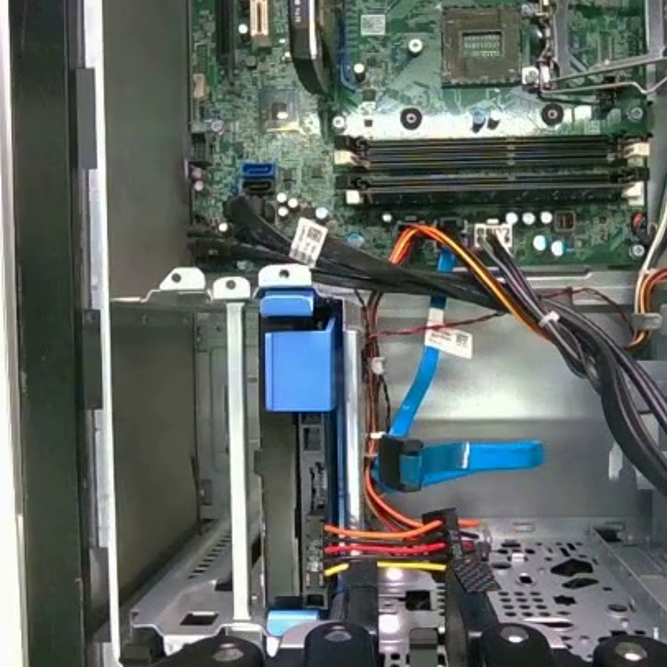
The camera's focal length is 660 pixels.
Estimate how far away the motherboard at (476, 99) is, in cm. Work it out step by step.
Actual span: about 24.4 cm
Endpoints: (191, 96), (645, 102)
Span in the image = sqrt((645 - 191)^2 + (102 - 96)^2) = 454 px
Depth = focal length * actual span / span in the image = 660 * 24.4 / 454 = 35.5 cm
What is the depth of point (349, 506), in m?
0.226
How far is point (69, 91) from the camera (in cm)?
20.2
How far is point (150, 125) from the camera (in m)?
0.300
